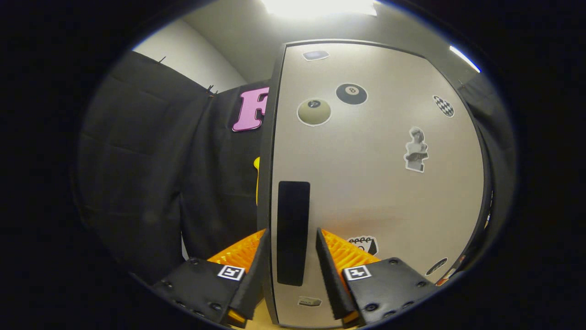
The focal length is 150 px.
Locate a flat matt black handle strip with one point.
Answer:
(293,230)

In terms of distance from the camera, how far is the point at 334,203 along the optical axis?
15.4 cm

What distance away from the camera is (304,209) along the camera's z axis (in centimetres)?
15.6

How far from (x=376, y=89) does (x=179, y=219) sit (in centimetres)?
99.4

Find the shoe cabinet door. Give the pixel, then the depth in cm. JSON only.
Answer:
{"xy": [366, 184], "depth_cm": 15.0}

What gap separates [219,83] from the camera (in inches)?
59.04

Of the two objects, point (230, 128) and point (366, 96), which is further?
point (230, 128)

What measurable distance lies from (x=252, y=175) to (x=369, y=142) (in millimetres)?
601

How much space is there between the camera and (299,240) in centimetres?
14.5

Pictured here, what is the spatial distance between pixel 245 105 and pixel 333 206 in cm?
92.0

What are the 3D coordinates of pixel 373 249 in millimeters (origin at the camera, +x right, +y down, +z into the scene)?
(88, 104, 133)

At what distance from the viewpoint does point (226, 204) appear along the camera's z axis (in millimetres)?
651

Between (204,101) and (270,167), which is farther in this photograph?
(204,101)

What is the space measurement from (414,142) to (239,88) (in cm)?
115.9

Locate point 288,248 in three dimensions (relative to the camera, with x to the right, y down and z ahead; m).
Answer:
(-0.010, 0.098, 0.145)

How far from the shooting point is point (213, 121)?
842 millimetres

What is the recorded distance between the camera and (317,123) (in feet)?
0.569

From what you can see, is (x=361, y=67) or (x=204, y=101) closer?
(x=361, y=67)

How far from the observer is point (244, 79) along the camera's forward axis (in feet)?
6.532
